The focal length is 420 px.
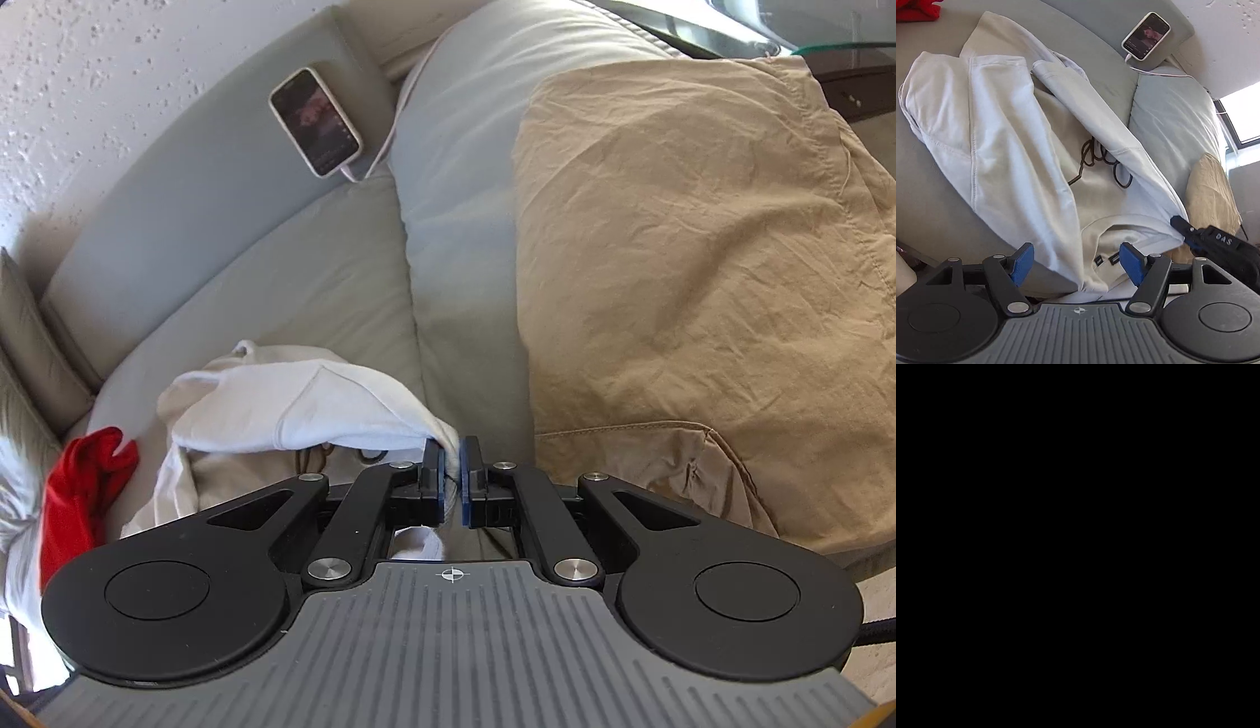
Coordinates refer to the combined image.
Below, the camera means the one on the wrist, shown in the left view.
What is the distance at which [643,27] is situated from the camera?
0.441 m

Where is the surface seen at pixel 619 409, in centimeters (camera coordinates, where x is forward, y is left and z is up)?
(12.9, -5.4, -1.8)

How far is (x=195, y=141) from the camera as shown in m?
0.486

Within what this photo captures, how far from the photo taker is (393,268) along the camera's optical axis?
375 millimetres

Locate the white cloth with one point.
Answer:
[335, 402]

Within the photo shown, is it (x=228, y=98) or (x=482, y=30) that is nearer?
(x=482, y=30)

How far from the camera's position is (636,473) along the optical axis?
12.6 cm

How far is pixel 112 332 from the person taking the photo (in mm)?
643

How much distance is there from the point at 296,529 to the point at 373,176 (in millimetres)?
502

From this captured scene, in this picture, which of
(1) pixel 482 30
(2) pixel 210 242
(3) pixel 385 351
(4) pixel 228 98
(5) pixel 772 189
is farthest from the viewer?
(2) pixel 210 242

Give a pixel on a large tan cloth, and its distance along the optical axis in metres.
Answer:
(672, 281), 0.131 metres

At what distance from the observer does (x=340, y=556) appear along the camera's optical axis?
0.198ft

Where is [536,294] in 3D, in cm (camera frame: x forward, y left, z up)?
(17.3, -3.4, 2.5)

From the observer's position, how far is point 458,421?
247 millimetres

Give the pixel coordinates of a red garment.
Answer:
(84, 483)

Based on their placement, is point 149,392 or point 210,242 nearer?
point 149,392

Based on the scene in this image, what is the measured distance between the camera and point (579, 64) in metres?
0.259

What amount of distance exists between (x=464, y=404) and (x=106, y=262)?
0.775 metres

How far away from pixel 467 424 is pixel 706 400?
15.2 cm

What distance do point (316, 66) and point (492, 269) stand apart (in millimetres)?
449
